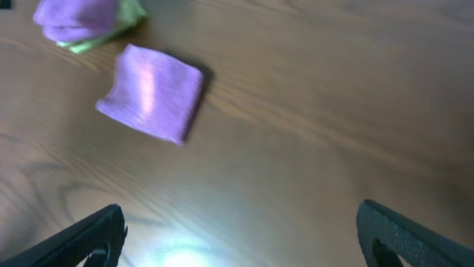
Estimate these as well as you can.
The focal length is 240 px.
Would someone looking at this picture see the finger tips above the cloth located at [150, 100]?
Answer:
No.
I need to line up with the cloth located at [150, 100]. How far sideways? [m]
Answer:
Just about 0.124m to the left.
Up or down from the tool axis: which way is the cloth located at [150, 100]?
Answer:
The gripper should go down.
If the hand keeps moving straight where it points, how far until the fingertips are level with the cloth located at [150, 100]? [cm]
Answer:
Approximately 26.4cm.
